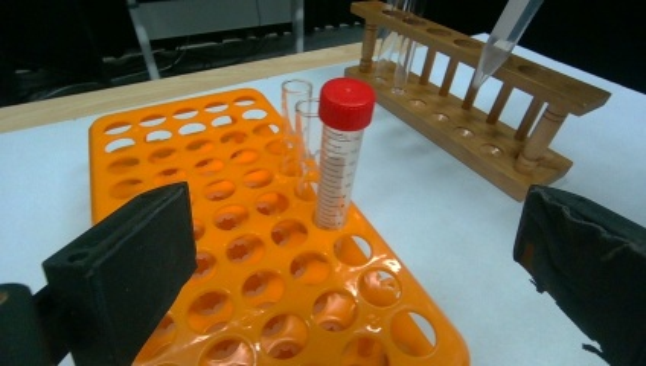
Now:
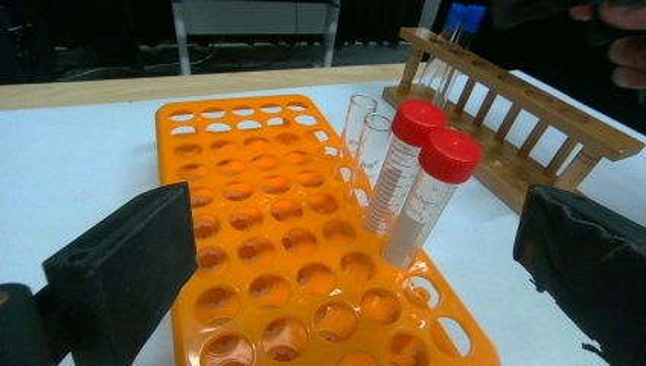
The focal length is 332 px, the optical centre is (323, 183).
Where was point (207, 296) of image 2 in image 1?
hidden
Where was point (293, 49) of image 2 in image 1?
[263, 41]
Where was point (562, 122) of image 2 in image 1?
[526, 82]
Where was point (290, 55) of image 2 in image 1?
[261, 48]
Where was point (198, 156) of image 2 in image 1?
[135, 169]
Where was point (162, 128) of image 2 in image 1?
[95, 145]
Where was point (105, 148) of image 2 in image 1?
[47, 173]
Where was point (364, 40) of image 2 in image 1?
[335, 23]
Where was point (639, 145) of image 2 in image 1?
[604, 95]
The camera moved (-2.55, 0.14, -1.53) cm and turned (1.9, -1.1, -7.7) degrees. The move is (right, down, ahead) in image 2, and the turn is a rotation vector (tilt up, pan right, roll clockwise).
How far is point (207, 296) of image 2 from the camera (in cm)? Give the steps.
In image 1: hidden, so can't triangulate
Estimated depth ~ 14.2 cm
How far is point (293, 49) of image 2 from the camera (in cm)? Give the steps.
In image 1: (263, 41)
Lens distortion: small
Corrected for the turn = (263, 41) rotated by (-1.9, 1.1, 7.7) degrees = (289, 48)
Parallax in x = 289 - 293 = -4 px, too small to triangulate
Estimated depth ~ 216.7 cm
